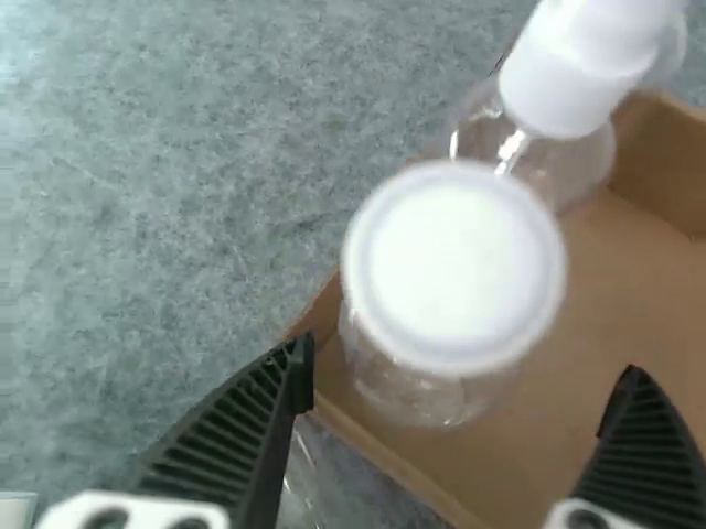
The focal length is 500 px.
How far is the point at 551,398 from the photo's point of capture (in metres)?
0.190

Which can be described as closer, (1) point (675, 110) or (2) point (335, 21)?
(1) point (675, 110)

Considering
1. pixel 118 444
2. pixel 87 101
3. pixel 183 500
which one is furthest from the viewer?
pixel 87 101

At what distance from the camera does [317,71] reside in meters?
0.249

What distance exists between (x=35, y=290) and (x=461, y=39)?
0.233 m

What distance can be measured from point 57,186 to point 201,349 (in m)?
0.098

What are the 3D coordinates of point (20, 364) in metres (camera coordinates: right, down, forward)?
(-0.127, 0.036, 0.184)

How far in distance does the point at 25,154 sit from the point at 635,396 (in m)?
0.247

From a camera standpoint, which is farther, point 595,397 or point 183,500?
point 595,397

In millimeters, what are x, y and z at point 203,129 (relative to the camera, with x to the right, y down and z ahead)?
(-74, -63, 231)

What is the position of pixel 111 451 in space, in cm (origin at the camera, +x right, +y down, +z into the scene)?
(-8.8, 6.5, 17.4)

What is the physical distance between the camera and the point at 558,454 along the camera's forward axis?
0.182 meters

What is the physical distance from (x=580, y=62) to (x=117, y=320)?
0.178 meters

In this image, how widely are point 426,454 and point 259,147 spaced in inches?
5.89

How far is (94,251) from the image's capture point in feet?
0.665

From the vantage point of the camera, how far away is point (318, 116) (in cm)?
23.8

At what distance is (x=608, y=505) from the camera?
0.079m

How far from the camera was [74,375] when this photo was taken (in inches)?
7.22

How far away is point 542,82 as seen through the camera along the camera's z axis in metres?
0.103

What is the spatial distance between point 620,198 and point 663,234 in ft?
0.077

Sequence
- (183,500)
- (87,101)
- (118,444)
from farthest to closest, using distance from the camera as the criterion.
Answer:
(87,101), (118,444), (183,500)

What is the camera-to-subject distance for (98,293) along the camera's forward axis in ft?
0.643
